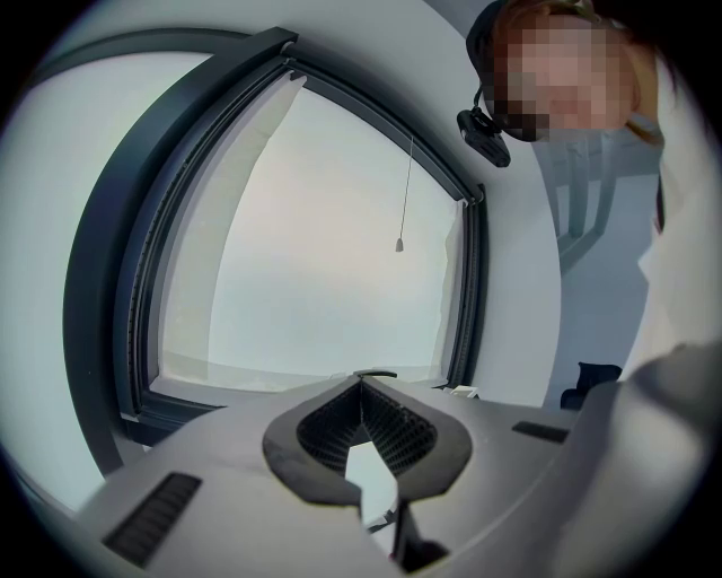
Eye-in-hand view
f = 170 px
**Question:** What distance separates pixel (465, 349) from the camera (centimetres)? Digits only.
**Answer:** 52.0

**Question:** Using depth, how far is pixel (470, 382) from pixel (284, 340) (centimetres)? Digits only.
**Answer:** 62.4

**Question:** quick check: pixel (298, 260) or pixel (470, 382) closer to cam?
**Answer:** pixel (298, 260)

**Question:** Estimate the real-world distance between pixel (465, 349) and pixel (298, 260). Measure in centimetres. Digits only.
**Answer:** 58.9

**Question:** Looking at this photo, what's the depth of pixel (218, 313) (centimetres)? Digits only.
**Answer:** 23.8

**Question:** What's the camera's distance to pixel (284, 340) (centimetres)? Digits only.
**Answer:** 30.0

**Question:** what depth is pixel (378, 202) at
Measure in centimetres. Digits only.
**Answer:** 41.4

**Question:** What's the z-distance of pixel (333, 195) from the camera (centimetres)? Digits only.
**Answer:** 34.8

